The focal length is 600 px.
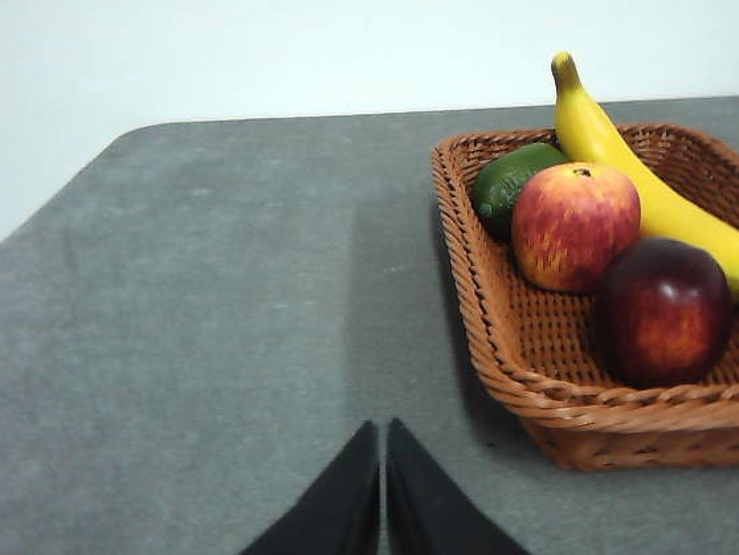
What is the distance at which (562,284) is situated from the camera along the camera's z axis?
1.132 ft

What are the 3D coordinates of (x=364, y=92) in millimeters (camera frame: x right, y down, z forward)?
(-5, -215, 704)

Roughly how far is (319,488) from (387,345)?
249 millimetres

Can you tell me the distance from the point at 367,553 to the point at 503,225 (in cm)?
31.7

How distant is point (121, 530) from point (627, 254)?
255 mm

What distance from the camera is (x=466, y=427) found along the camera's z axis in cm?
28.4

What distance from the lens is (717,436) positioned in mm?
234

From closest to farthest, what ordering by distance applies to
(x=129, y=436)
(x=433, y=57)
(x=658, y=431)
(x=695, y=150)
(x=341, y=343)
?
(x=658, y=431) < (x=129, y=436) < (x=341, y=343) < (x=695, y=150) < (x=433, y=57)

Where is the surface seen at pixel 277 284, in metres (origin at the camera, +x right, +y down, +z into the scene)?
(-0.062, 0.005, 0.404)

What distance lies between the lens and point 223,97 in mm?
702

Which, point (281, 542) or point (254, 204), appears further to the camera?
point (254, 204)

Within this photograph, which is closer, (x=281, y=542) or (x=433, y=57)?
(x=281, y=542)

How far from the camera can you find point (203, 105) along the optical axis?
2.318 feet

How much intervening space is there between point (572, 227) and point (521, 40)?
43.3 cm

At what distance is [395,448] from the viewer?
0.108m

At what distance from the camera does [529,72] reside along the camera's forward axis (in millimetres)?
697

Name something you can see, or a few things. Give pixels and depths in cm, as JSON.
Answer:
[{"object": "green fruit", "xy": [514, 179], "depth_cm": 38.8}, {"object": "red-orange fruit", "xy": [575, 224], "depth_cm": 32.1}, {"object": "wicker basket", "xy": [572, 411], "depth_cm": 20.8}, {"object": "yellow banana", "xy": [650, 188], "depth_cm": 36.9}, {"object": "plum", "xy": [661, 310], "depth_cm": 25.8}]

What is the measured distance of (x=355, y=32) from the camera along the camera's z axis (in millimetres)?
669
